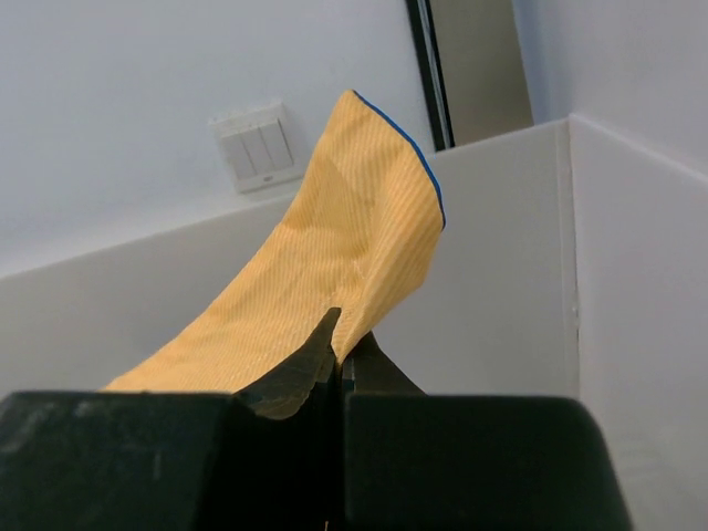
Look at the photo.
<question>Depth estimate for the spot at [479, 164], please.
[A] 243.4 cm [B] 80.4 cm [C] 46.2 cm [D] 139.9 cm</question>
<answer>[C] 46.2 cm</answer>
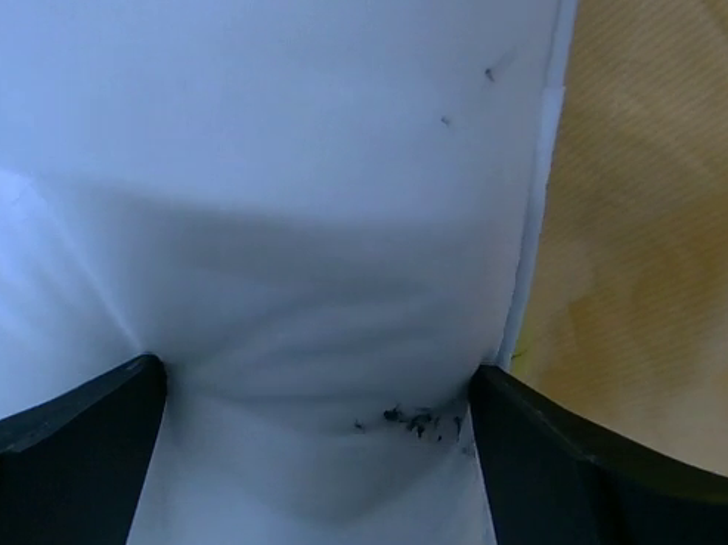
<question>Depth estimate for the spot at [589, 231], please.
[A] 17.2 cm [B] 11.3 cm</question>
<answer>[A] 17.2 cm</answer>
